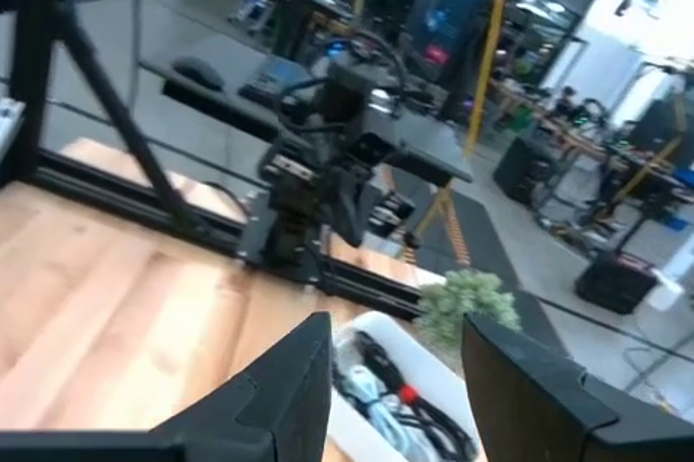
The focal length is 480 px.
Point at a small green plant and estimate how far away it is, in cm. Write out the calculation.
Pixel: (468, 295)
Edges: (419, 317), (510, 295)
Size in the image = √((510 − 419)² + (317 − 295)²) = 94 px
True size ≈ 12.9 cm
Distance = focal length × true size ÷ size in the image = 480 × 12.9 ÷ 94 = 65.9 cm
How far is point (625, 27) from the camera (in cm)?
476.2
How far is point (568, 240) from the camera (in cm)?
441.1
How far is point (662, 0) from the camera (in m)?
4.598
